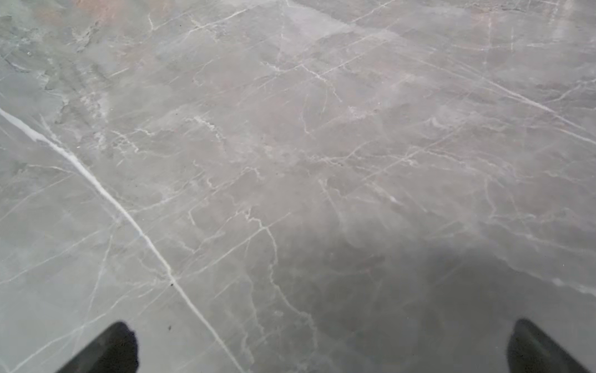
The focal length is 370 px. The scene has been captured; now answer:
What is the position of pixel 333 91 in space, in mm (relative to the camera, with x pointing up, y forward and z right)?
(61, 249, 24)

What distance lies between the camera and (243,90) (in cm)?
26.0

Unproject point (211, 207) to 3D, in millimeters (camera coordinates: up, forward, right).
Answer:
(-10, 215, -49)

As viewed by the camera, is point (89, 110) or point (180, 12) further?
point (180, 12)

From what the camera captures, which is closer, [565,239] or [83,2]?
[565,239]

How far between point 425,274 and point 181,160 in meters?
0.15

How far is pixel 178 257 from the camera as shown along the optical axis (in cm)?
20.3

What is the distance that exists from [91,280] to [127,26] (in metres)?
0.22

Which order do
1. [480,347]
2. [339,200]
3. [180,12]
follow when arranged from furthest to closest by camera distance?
1. [180,12]
2. [339,200]
3. [480,347]

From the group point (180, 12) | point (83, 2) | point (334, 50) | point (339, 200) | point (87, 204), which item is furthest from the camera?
point (83, 2)

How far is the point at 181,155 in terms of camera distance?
9.34 inches

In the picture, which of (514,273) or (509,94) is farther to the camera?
(509,94)

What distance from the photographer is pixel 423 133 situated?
0.727 feet

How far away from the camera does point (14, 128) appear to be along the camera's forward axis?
0.27 metres

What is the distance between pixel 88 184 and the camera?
0.772ft

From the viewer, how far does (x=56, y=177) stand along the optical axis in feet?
0.79

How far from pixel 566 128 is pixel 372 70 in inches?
4.67

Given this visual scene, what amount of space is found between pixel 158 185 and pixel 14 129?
0.444 ft

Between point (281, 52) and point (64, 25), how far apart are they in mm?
222

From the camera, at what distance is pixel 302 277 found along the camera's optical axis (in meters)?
0.19

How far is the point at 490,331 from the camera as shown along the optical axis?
16.8cm

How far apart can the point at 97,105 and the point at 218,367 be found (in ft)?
0.65

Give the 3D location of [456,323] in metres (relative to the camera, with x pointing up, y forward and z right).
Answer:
(-0.054, 0.171, 0.069)
